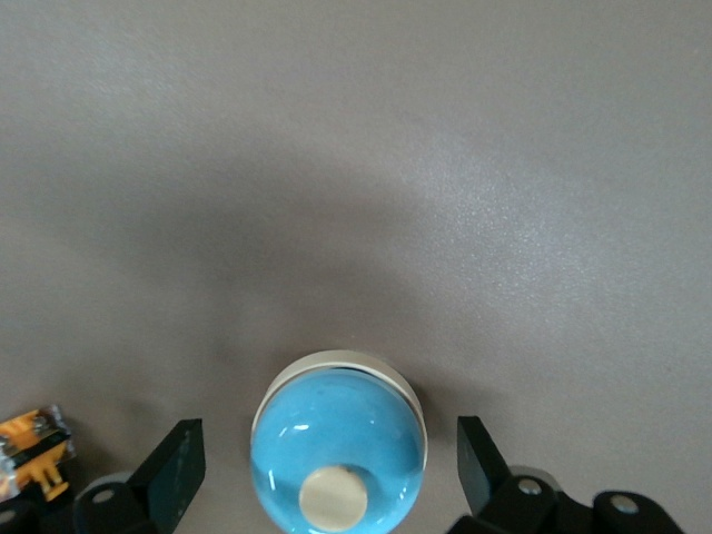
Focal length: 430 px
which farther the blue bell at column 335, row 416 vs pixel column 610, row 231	Pixel column 610, row 231
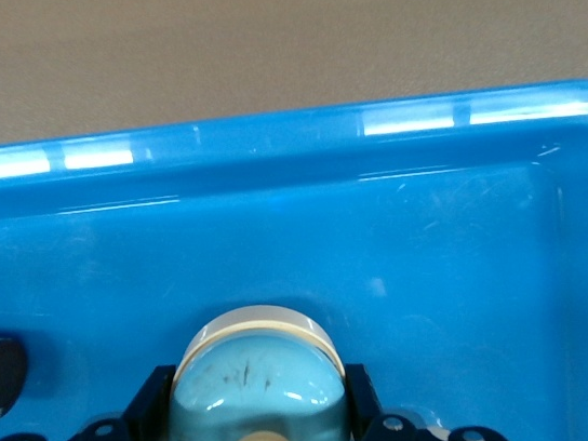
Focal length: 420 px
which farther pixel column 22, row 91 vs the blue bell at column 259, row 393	Pixel column 22, row 91
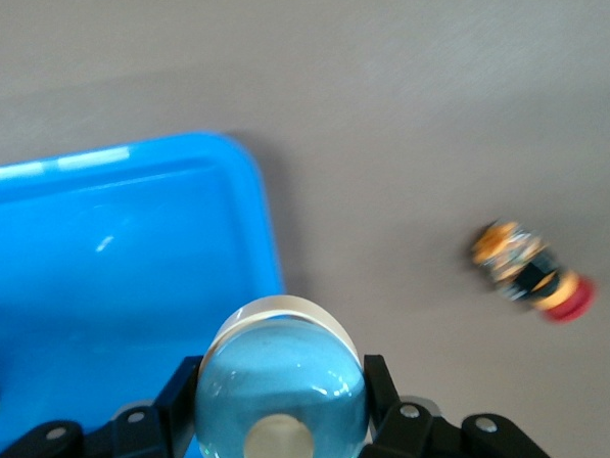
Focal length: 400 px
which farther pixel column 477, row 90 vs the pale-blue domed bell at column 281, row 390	Pixel column 477, row 90
